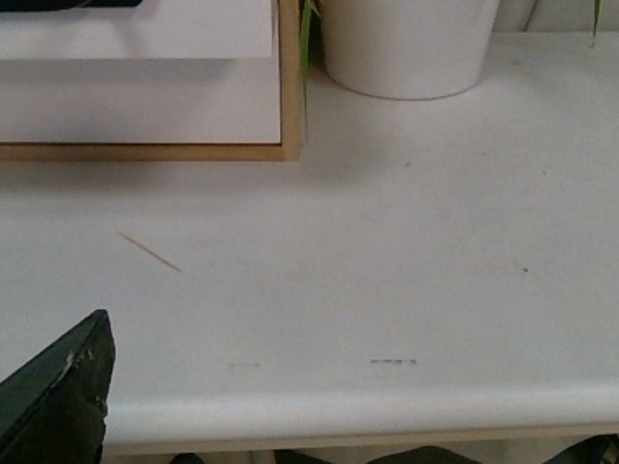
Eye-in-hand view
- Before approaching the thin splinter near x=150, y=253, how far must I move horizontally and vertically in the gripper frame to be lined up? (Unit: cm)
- left by 10.0 centimetres, down by 14.7 centimetres
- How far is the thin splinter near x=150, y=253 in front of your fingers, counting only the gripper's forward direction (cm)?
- 21.8 centimetres
